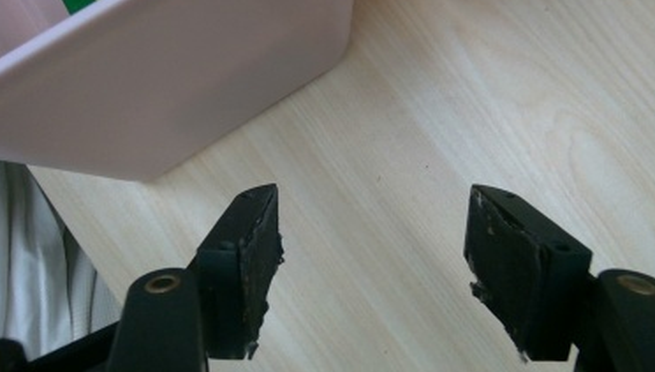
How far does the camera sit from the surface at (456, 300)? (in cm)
Somewhere near 20.0 cm.
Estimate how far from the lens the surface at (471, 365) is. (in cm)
I'd estimate 19.7 cm.
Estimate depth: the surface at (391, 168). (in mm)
The depth is 208 mm.
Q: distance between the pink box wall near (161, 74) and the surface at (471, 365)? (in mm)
Around 197 mm.
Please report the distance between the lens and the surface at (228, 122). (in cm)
Around 19.4 cm.
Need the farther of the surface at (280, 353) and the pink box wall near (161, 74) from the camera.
The surface at (280, 353), by depth.
